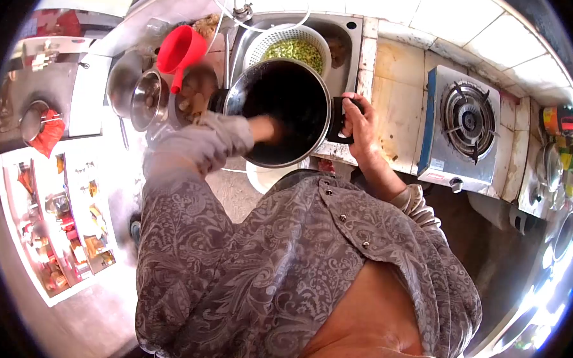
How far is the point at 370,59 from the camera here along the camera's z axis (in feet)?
1.447

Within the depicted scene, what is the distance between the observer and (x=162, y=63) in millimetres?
541

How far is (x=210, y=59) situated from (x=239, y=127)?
45.1 centimetres

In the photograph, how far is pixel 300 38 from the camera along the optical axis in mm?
560

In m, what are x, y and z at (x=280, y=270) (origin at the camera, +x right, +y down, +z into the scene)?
(-0.006, 0.076, 0.153)

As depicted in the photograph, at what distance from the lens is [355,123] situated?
334 millimetres

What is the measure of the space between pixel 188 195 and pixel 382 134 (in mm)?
587

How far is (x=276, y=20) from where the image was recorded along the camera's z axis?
0.497 metres

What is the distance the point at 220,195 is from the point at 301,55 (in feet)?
4.272

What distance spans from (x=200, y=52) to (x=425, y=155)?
0.827 m

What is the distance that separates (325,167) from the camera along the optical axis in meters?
1.314

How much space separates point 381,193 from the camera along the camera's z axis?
355mm

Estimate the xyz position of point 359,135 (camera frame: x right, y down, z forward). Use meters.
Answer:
(0.130, -0.077, 0.331)

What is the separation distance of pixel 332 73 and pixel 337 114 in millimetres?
328

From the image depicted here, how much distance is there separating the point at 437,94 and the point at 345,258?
53.8cm

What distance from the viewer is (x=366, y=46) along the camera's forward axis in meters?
0.436

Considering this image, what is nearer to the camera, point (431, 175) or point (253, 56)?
point (431, 175)

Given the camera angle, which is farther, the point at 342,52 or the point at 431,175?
the point at 342,52

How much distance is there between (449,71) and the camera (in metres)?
0.363

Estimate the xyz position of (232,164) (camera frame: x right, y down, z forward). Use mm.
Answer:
(-420, -115, 1506)
